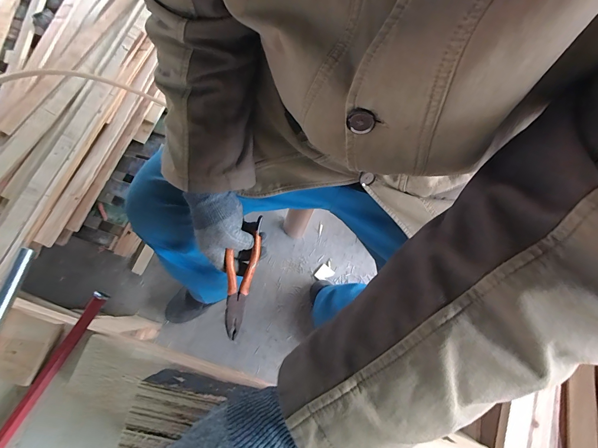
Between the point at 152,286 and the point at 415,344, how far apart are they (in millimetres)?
932

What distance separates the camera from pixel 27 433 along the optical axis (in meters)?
0.300

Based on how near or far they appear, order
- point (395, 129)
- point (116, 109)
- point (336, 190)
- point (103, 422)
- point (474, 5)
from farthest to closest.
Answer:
point (116, 109) → point (336, 190) → point (103, 422) → point (395, 129) → point (474, 5)

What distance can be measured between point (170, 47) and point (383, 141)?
0.274 m

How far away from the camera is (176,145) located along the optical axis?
0.387 m

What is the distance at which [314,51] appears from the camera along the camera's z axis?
0.222 meters

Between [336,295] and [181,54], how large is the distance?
60.1 centimetres

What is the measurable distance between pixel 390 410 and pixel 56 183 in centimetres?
97.9

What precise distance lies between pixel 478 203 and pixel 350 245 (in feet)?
2.536

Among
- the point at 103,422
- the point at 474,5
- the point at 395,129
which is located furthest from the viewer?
the point at 103,422

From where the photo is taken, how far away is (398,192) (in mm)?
372

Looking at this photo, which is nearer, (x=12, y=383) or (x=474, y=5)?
(x=474, y=5)

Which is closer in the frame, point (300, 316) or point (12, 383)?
point (12, 383)

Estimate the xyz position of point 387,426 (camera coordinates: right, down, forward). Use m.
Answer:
(0.054, 0.122, 0.181)

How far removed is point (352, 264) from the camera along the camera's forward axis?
37.39 inches

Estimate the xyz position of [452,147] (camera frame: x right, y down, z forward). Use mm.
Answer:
(104, -52, 202)

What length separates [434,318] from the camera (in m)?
0.178

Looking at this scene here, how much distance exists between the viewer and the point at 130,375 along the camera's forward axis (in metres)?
0.302

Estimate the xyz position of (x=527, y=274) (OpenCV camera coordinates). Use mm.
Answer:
(123, 27, 160)

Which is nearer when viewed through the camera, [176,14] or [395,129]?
[395,129]

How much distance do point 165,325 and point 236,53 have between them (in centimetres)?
81.6

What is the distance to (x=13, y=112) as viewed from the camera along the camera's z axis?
86.1cm

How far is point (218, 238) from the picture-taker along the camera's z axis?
0.419 metres
